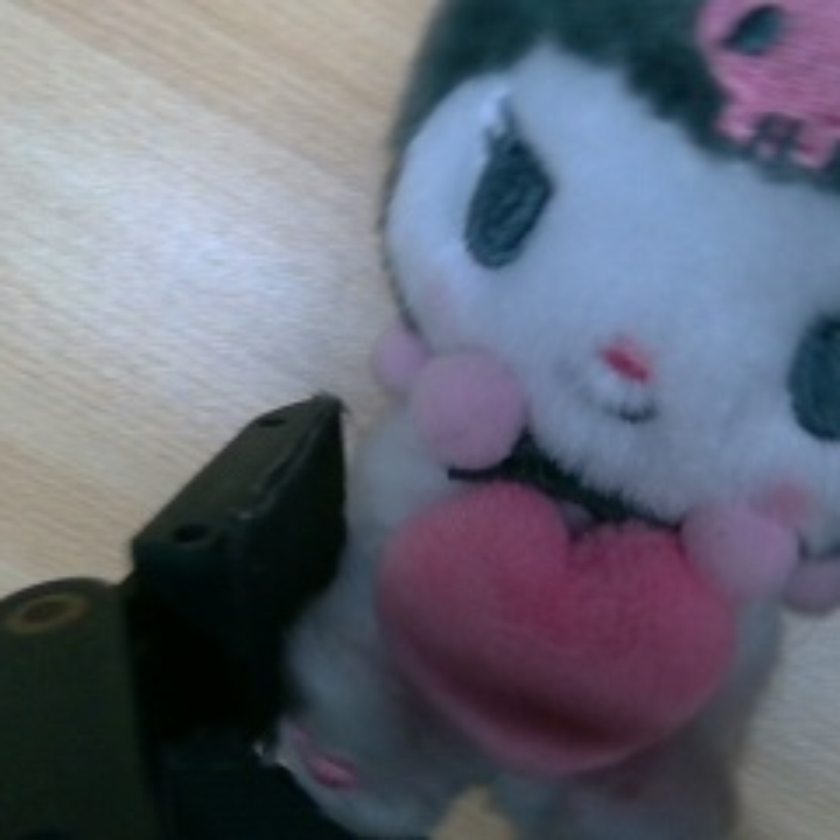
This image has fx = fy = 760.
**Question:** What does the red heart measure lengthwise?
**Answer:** 0.027m.

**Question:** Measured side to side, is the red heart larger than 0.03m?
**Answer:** No.

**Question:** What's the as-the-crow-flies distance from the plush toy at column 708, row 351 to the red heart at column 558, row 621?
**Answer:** 0.022m.

